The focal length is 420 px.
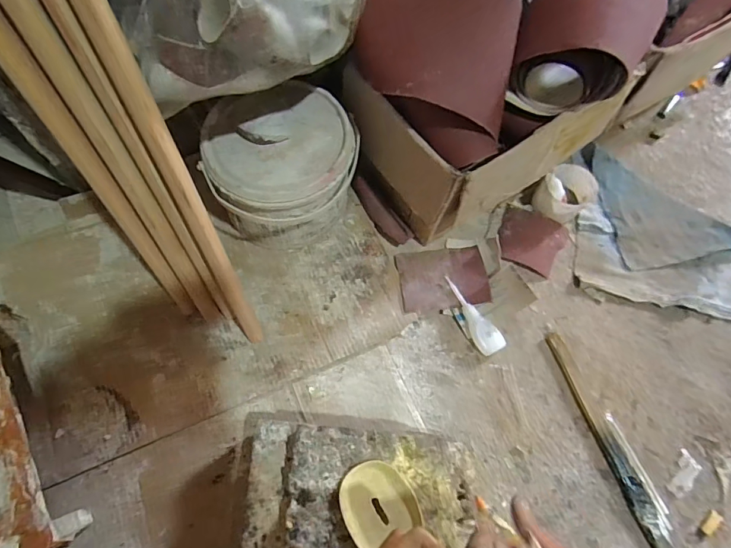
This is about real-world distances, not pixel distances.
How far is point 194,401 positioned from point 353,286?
0.814ft

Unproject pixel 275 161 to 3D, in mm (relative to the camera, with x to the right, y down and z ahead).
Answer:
(-104, -127, 459)

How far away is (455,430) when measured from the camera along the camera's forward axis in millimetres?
512

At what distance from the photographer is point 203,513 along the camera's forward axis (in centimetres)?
45.1

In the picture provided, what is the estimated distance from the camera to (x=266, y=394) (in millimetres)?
503

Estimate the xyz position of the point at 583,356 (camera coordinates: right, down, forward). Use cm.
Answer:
(26.8, 10.4, 55.5)

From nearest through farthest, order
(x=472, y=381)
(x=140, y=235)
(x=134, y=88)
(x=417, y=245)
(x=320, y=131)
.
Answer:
(x=134, y=88)
(x=140, y=235)
(x=320, y=131)
(x=472, y=381)
(x=417, y=245)

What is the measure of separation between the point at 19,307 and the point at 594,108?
0.746 meters

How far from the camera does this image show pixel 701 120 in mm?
719

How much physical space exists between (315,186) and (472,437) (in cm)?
34.7

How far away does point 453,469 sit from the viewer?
0.437m

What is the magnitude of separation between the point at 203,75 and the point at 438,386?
1.398ft

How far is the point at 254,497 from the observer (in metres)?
0.414

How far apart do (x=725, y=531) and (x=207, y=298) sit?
62.9cm

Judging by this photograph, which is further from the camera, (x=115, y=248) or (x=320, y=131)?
(x=115, y=248)

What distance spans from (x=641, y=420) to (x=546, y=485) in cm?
14.2

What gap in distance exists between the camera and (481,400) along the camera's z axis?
527 millimetres

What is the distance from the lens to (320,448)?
40.8cm

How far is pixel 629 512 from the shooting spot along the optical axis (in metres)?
0.494

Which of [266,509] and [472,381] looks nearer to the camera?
[266,509]

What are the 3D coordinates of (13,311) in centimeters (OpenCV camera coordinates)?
(-45.8, 4.8, 48.9)

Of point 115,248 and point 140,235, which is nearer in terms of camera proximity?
point 140,235

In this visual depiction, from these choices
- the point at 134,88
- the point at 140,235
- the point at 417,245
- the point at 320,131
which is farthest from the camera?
the point at 417,245
